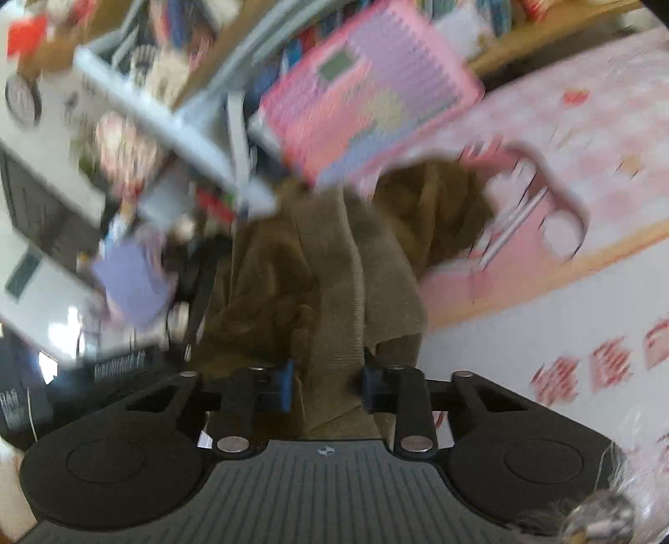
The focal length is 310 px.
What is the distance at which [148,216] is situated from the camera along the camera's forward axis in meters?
0.853

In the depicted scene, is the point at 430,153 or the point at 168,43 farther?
the point at 168,43

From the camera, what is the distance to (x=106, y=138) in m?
0.540

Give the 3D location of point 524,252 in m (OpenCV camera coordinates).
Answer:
(0.145, -0.018, 0.190)

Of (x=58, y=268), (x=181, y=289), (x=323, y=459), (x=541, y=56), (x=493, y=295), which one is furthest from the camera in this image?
(x=58, y=268)

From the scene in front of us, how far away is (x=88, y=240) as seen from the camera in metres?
1.614

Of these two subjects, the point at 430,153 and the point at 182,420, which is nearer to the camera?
the point at 182,420

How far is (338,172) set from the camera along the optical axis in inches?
19.07

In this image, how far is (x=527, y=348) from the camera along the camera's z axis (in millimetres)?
155

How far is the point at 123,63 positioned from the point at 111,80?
43 millimetres

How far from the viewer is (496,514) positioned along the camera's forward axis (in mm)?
33

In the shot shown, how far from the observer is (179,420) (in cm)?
6.1

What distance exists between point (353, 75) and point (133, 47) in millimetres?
447

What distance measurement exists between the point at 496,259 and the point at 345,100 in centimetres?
35.0

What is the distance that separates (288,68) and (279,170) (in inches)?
9.44

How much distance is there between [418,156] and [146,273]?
634mm

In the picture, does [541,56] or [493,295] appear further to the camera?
[541,56]

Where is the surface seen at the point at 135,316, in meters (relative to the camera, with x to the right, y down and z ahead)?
(-0.471, 0.097, 0.679)

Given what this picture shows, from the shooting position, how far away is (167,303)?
26.80 inches

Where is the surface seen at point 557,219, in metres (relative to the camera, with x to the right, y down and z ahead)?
(0.173, -0.043, 0.178)

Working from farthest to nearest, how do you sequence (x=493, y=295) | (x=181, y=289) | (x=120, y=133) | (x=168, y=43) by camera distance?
(x=181, y=289) > (x=120, y=133) > (x=168, y=43) > (x=493, y=295)

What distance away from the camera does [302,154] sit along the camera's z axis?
49.6 centimetres

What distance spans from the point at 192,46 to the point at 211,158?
23.7 centimetres
